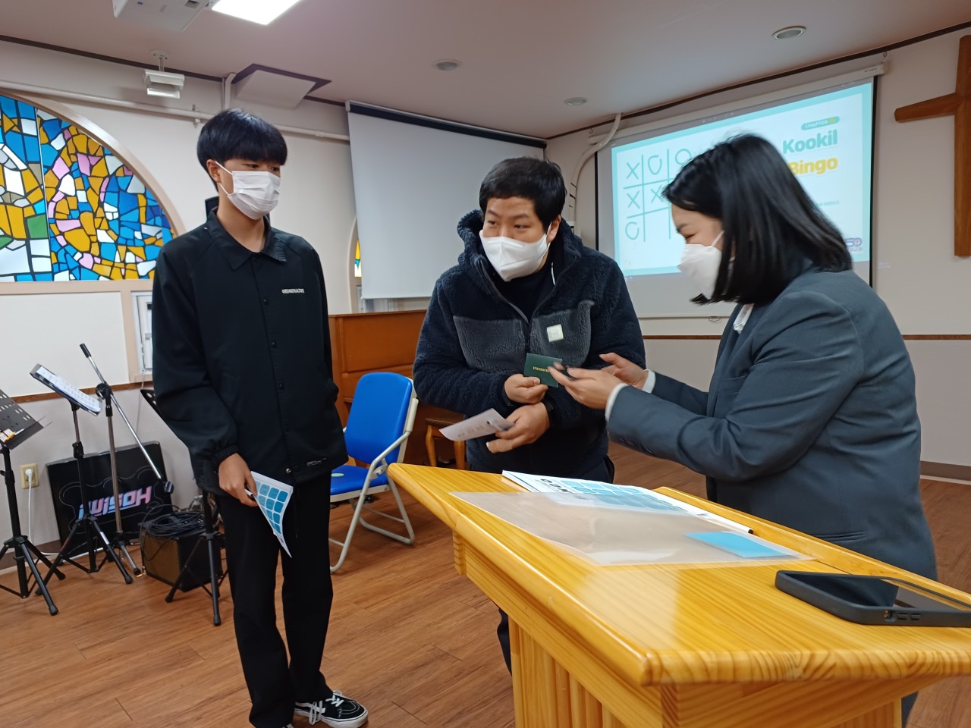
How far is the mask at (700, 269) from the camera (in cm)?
109.0
